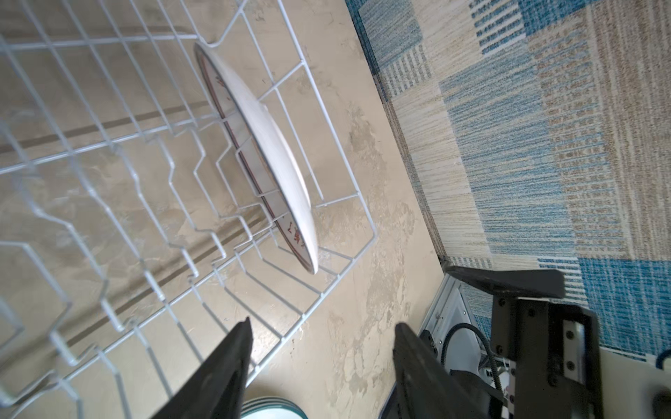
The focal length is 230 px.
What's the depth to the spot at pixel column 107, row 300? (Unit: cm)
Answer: 21.1 cm.
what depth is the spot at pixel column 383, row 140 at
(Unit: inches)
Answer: 20.2 in.
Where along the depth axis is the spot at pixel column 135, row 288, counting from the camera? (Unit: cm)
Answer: 22.4 cm.
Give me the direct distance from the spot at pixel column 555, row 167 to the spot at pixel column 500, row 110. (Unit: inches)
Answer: 5.3 in.
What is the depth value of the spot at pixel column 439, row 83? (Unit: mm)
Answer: 490 mm.
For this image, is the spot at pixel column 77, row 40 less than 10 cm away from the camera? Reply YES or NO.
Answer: NO.
